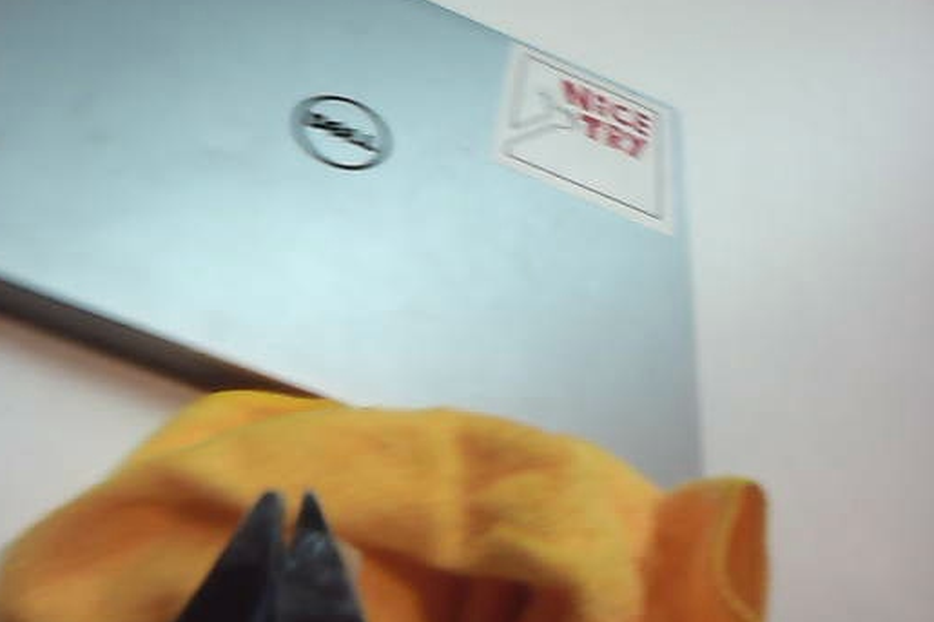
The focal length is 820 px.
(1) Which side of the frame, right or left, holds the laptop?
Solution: Left.
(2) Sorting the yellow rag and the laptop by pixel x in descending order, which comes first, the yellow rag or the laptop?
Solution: The yellow rag.
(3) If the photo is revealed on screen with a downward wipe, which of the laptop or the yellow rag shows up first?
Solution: The laptop.
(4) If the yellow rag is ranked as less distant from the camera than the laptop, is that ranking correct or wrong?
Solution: Correct.
